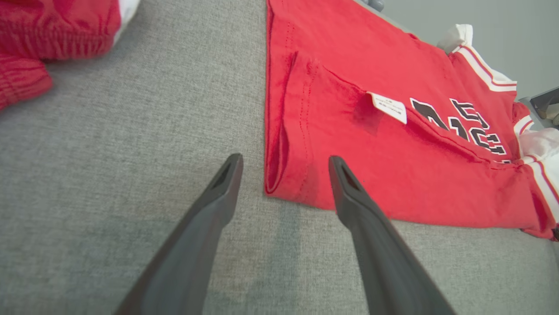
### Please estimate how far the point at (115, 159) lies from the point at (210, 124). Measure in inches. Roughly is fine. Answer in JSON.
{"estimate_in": 2}

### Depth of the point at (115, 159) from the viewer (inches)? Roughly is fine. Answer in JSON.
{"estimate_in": 4}

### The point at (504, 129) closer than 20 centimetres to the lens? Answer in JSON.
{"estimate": false}

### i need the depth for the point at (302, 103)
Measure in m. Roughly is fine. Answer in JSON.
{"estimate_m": 0.14}

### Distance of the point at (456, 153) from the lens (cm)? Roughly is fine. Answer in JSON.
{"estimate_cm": 19}

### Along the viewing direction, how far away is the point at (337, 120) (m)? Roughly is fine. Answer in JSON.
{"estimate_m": 0.15}

